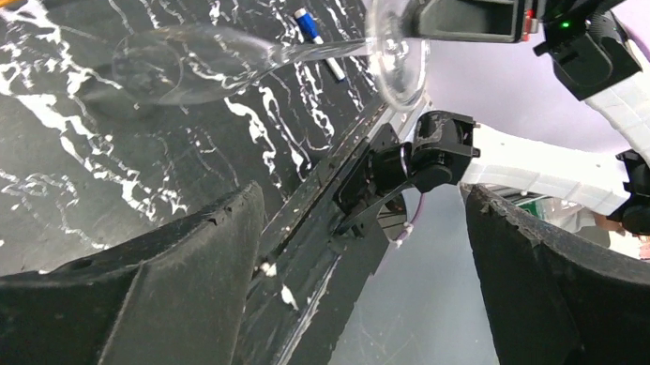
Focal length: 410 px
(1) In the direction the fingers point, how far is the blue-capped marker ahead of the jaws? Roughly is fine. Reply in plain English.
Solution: About 377 mm.
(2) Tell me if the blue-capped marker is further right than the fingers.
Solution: No.
